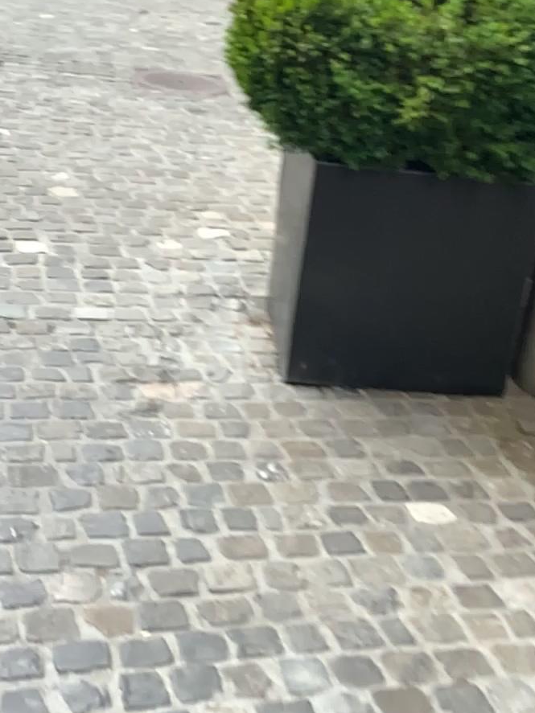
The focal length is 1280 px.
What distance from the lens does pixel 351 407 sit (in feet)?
10.7

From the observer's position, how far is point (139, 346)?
342cm

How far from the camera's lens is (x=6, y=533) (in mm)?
2496

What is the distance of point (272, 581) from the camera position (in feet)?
8.09

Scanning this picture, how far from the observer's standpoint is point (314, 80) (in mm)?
3035

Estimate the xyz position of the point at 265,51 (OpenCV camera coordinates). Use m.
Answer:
(0.00, -0.74, 3.10)

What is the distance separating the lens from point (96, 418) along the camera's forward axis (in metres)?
2.99

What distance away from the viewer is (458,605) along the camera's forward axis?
8.05 feet

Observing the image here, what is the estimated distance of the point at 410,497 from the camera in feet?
9.37

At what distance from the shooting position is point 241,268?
13.5 feet

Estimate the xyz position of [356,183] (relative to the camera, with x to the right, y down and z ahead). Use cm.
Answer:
(22, -44, 321)

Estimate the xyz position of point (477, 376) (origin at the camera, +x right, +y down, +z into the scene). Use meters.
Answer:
(0.56, 0.05, 3.39)
